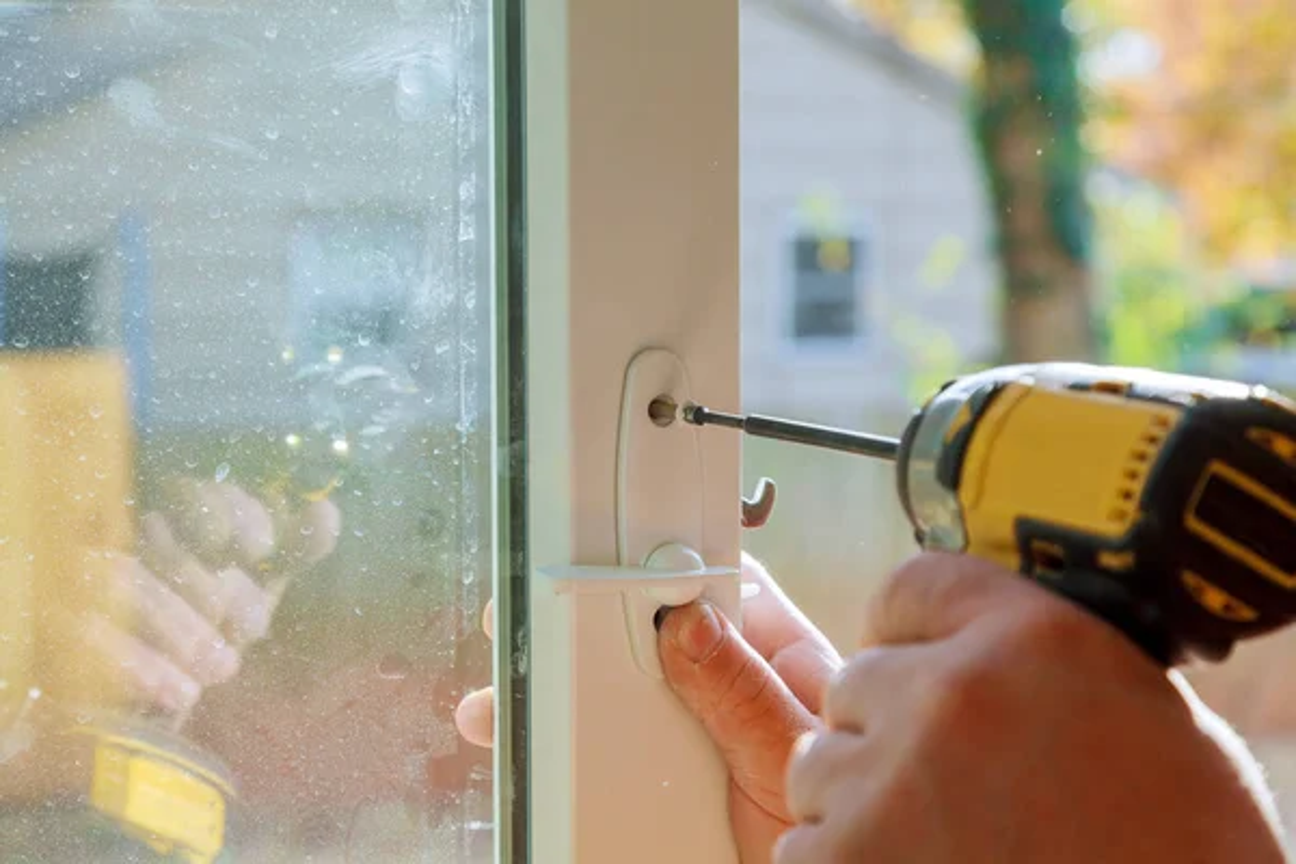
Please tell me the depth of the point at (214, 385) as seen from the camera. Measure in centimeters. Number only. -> 67.2
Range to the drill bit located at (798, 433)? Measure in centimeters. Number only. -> 66.4
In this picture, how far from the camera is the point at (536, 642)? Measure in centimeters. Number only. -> 70.4
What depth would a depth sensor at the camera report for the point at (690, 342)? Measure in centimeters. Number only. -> 71.9
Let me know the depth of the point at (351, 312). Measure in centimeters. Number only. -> 68.6
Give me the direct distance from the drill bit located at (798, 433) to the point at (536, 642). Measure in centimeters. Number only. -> 12.0
